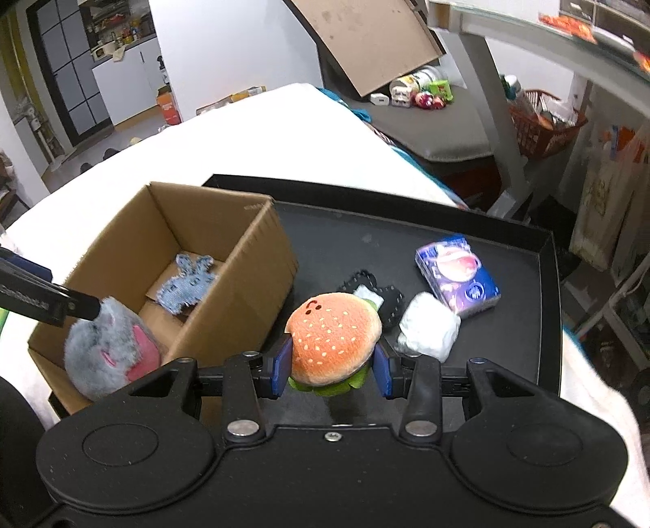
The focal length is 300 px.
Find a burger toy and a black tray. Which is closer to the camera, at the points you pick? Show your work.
Burger toy: at (335, 330), depth ≈ 12.7 cm
Black tray: at (339, 230), depth ≈ 31.0 cm
Depths: 12.7 < 31.0
Closer: burger toy
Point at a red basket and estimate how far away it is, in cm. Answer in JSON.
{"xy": [538, 141], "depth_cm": 38.2}
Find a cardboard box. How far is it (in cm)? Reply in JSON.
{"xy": [165, 220], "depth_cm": 27.3}
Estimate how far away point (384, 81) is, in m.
0.62
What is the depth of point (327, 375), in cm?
11.9
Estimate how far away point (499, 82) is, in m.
0.30
